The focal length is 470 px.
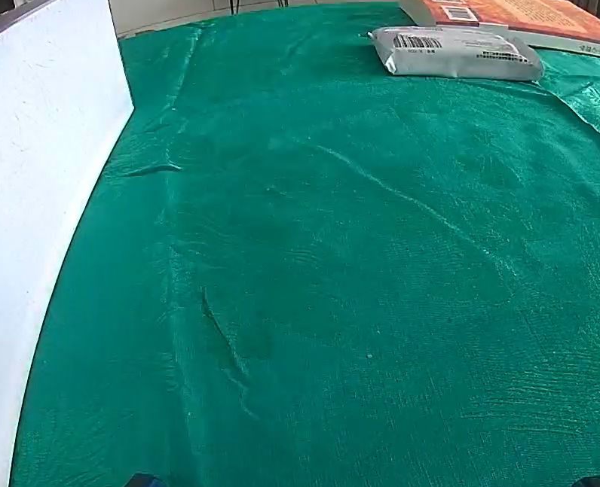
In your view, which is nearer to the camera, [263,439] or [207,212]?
[263,439]

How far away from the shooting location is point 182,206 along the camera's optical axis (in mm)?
200

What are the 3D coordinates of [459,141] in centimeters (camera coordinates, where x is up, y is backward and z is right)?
(5.4, -22.3, 7.8)

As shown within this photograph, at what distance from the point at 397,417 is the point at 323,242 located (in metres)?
0.075

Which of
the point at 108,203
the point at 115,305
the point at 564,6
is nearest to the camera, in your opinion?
the point at 115,305

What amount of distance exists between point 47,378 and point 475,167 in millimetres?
197

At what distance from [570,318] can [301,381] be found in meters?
0.092

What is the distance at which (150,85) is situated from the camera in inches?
13.06

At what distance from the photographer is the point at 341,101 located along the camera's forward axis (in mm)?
264

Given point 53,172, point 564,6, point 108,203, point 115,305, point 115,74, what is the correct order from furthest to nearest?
point 564,6, point 115,74, point 108,203, point 53,172, point 115,305

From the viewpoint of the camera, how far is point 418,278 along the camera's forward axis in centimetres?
15.4

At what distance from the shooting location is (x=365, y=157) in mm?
215

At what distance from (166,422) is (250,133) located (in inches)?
6.44

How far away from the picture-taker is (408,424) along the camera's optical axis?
11.4 cm

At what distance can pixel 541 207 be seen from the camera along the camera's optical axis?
181 mm

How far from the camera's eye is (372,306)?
14.6 centimetres

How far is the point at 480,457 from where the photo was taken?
0.104 meters

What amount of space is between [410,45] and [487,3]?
0.600ft

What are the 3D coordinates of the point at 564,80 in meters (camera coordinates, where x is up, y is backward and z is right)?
(0.132, -0.293, 0.187)

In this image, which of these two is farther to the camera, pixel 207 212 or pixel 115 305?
pixel 207 212

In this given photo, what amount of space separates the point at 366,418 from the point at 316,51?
299mm

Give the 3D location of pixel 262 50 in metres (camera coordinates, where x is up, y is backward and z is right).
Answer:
(0.160, -0.359, -0.034)

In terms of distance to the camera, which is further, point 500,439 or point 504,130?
point 504,130
